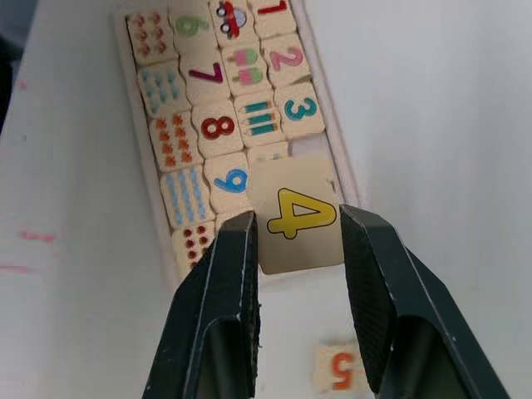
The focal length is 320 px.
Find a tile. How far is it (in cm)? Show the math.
Location: (214, 122)
Opposite edges: (211, 105), (223, 154)
Apparent size = sqrt((223 - 211)**2 + (154 - 105)**2) = 50 px
True size ~ 3.3 cm
Distance = focal length * true size / apparent size = 320 * 3.3 / 50 = 21.1 cm
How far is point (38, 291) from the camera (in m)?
0.187
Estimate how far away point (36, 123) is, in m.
0.201
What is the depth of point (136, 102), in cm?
20.5
